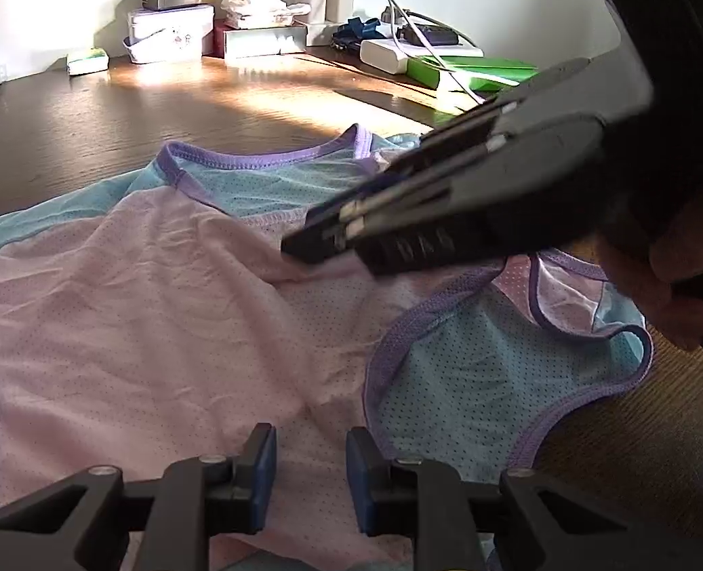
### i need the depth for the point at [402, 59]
That's 51 centimeters.

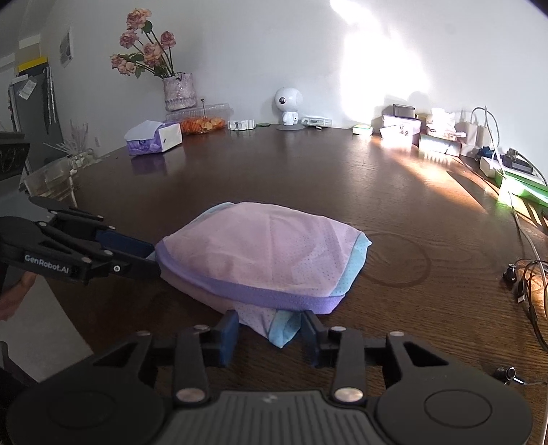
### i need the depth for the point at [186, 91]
That's 93 centimeters.

